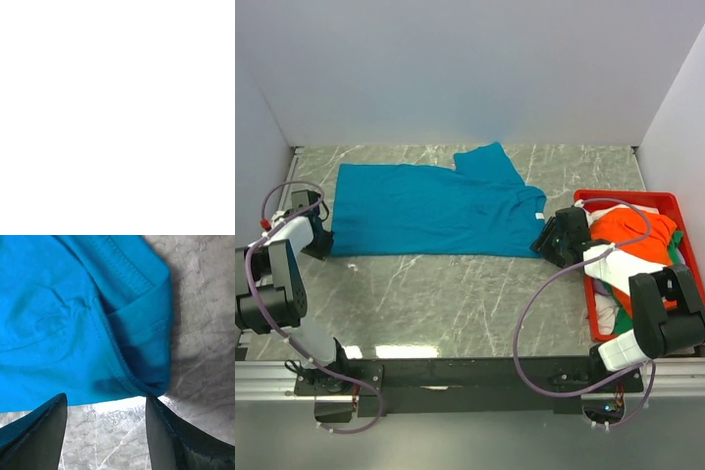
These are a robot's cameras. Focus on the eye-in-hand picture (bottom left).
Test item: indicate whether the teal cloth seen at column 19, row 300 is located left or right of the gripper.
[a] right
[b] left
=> b
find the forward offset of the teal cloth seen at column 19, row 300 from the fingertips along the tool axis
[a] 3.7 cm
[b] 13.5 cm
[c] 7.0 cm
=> c
